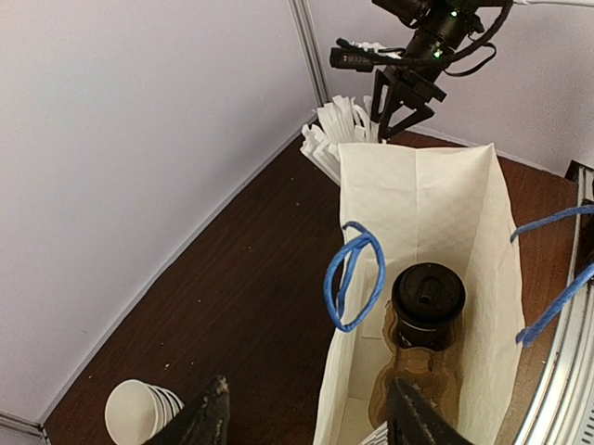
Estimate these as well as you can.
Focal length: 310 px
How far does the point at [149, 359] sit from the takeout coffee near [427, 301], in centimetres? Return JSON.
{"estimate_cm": 48.8}
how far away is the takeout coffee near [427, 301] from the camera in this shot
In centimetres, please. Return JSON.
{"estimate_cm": 32.0}
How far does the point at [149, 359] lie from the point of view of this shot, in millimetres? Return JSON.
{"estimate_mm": 501}
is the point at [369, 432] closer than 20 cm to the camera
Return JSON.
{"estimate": false}
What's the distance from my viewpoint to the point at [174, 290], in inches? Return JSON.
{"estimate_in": 23.3}
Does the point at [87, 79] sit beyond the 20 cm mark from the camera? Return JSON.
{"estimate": true}
